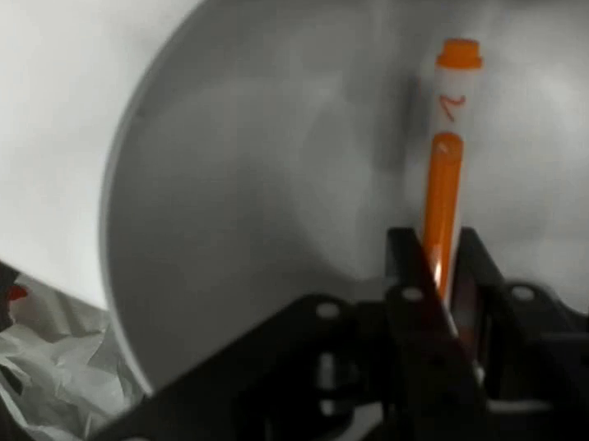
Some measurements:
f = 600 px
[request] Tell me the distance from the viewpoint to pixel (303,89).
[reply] 168 millimetres
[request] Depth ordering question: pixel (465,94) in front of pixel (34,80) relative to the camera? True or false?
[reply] true
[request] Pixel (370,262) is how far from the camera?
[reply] 197 millimetres
